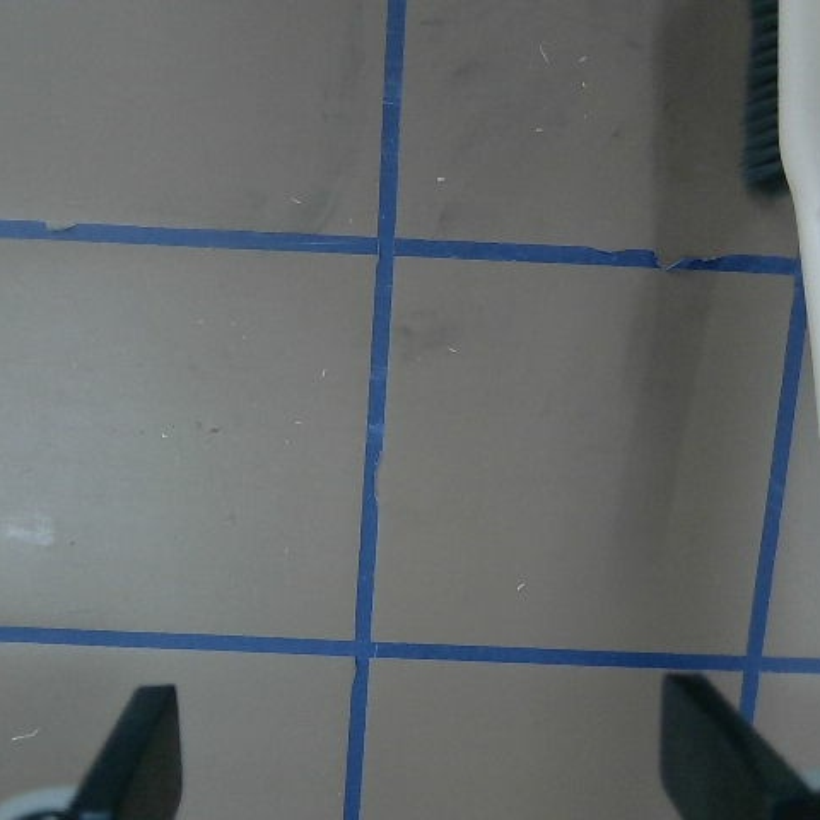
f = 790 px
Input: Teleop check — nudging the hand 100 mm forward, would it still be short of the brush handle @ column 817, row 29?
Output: yes
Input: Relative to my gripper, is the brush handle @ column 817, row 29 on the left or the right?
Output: right
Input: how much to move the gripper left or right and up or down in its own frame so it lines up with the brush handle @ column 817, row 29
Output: right 207 mm and up 218 mm
